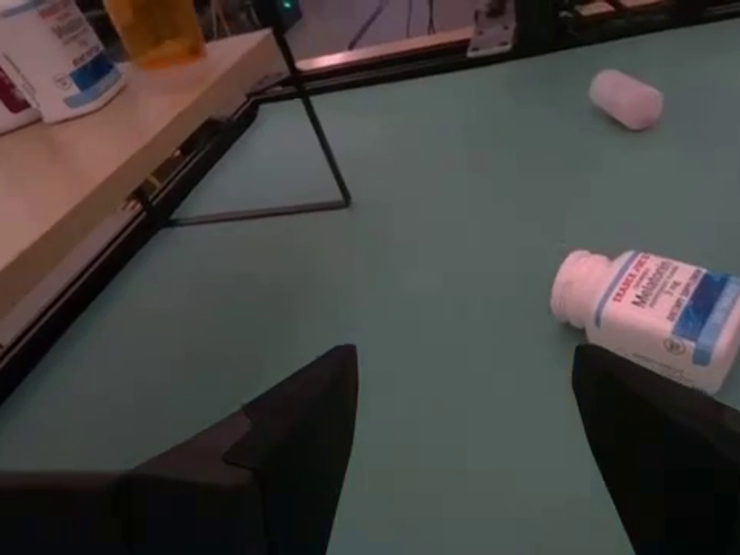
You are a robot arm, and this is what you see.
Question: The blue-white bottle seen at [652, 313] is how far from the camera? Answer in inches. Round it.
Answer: 8 inches

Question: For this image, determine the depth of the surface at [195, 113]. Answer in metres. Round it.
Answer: 0.27 metres

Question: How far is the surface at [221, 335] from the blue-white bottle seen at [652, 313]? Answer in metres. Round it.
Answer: 0.27 metres

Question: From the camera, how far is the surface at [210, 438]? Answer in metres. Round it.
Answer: 0.07 metres

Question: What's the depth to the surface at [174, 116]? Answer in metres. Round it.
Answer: 0.25 metres

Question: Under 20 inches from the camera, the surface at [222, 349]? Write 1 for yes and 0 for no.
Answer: 1

